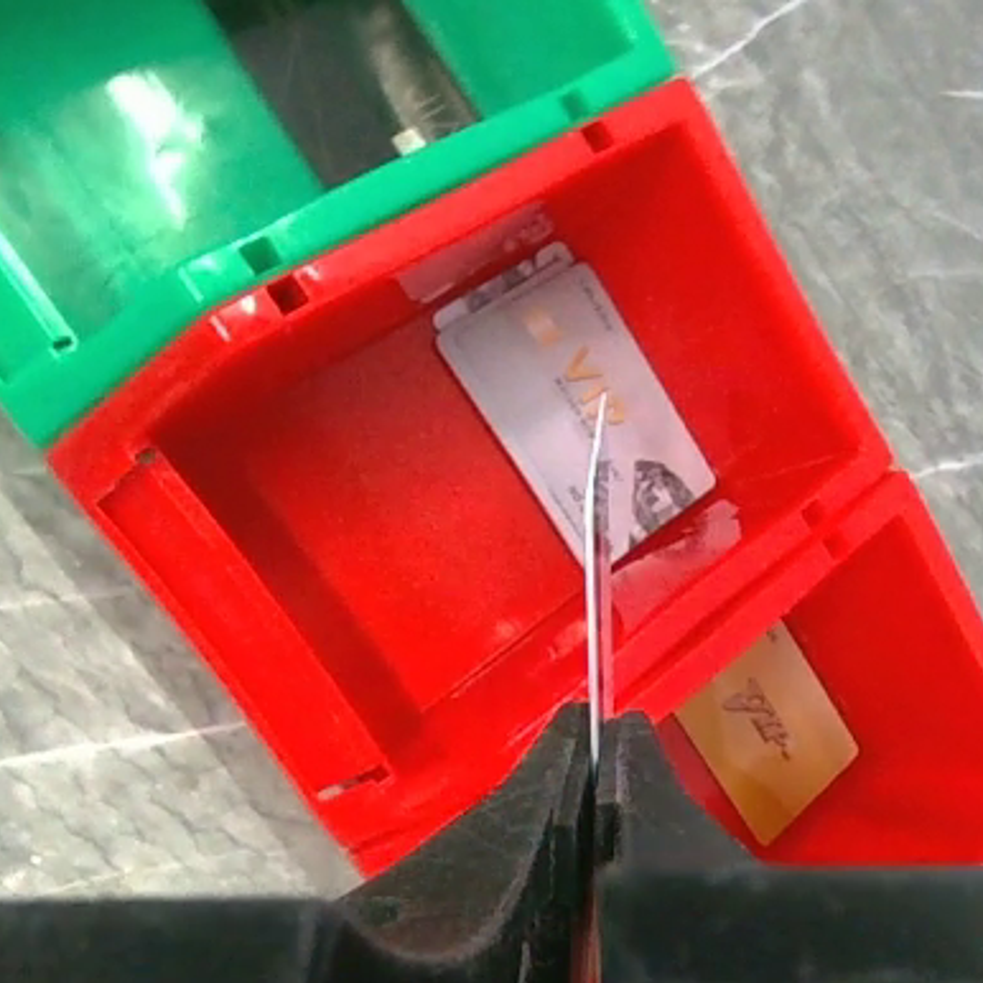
(1) Sliding the silvery credit card at 548,350 away from the thin credit card at 767,732? Push it left or right, as the camera sees it?
Solution: left
(2) Shifting the gripper to the camera's right: is that moving closer to the thin credit card at 767,732?
Solution: yes
